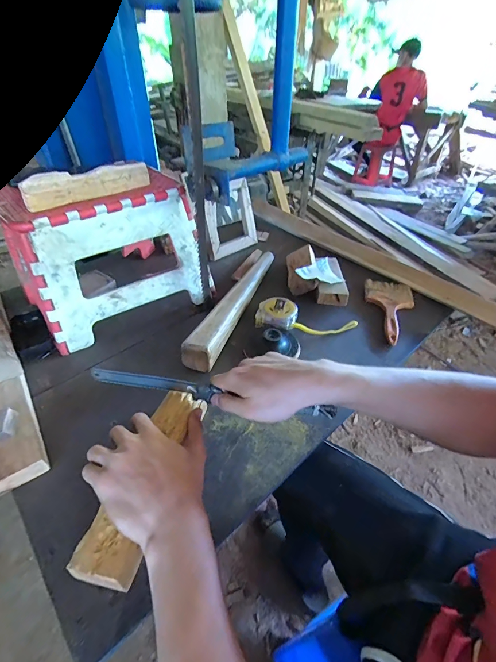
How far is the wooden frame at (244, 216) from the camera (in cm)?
76.3
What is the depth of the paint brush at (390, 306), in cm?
62.2
